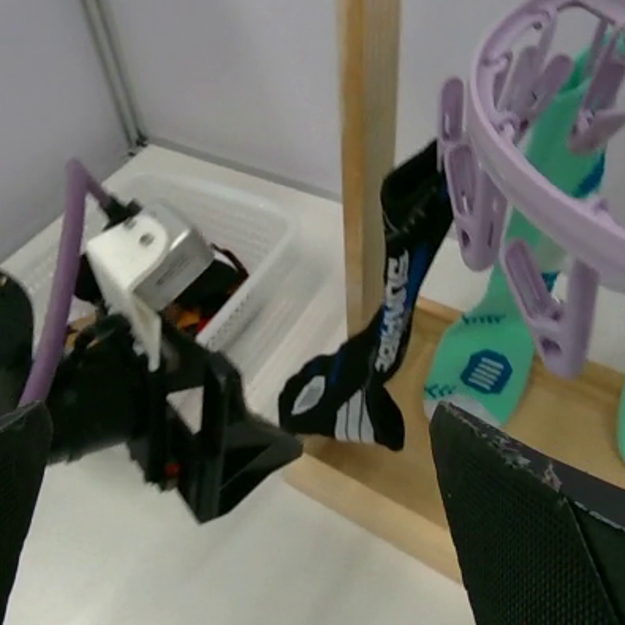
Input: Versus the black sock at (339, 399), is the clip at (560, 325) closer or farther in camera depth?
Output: Closer.
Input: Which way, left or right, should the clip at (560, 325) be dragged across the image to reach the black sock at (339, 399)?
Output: Left.
